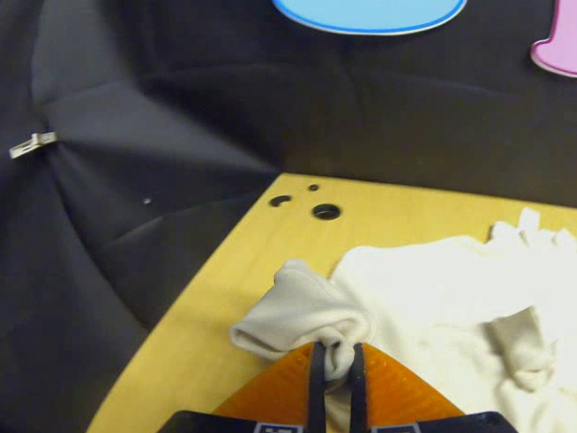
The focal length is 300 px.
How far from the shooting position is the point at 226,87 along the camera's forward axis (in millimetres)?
480

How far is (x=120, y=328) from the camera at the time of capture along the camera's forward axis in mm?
585

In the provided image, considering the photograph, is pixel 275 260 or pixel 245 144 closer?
pixel 275 260

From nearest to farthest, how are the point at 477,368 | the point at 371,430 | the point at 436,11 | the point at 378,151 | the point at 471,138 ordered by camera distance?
the point at 371,430 < the point at 477,368 < the point at 436,11 < the point at 471,138 < the point at 378,151

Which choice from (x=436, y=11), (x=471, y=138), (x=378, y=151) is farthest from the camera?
(x=378, y=151)

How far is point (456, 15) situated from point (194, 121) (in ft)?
1.665

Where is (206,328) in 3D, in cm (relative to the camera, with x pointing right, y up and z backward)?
(-10.7, -15.6, -34.2)

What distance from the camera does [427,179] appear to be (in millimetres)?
525

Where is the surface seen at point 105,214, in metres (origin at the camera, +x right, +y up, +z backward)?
(-0.390, 0.006, -0.548)

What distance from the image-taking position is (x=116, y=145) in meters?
0.516

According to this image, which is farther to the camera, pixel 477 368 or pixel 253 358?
pixel 253 358

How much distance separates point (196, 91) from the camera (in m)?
0.498

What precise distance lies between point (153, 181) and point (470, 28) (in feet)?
2.124

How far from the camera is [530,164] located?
0.412 m

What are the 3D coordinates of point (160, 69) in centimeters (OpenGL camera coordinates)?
(-25.8, 31.2, -47.2)

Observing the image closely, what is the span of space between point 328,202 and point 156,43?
0.490 metres

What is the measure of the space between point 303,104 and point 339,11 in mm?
191

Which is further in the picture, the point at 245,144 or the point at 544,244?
the point at 245,144

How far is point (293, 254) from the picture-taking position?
44.8 centimetres

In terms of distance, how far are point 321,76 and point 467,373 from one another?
0.496 metres

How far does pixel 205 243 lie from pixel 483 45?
69.1 cm

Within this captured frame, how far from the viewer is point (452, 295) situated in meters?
0.325

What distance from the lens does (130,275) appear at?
0.606 metres
